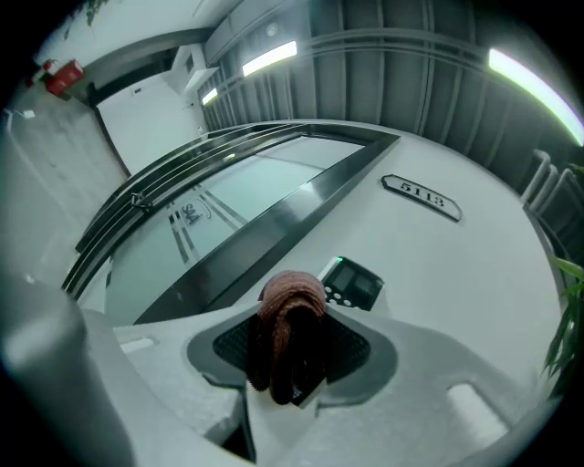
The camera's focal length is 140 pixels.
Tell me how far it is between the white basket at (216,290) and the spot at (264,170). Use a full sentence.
No white basket in view, so I can't say.
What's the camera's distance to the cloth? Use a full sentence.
From the viewpoint of this photo, the cloth is 0.074 meters away.
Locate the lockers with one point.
I don't see any lockers in this image.
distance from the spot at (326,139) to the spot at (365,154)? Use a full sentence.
From the spot at (326,139) to the spot at (365,154) it is 0.738 meters.
